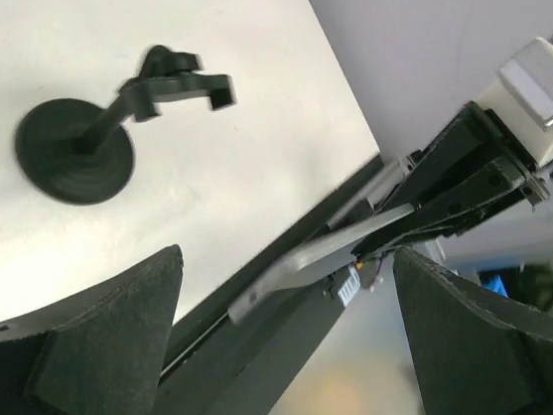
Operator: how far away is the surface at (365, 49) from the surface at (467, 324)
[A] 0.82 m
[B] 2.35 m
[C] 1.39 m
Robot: A
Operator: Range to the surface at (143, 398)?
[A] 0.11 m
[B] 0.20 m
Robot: A
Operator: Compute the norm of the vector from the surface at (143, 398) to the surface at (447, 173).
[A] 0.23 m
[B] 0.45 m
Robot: A
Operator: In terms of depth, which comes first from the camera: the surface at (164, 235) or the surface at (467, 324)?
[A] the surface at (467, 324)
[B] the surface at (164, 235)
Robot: A
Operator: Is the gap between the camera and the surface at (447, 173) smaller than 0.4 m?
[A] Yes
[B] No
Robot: A
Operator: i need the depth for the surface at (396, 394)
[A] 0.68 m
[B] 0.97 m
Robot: A
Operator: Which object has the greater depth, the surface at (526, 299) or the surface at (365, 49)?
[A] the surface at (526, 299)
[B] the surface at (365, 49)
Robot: A
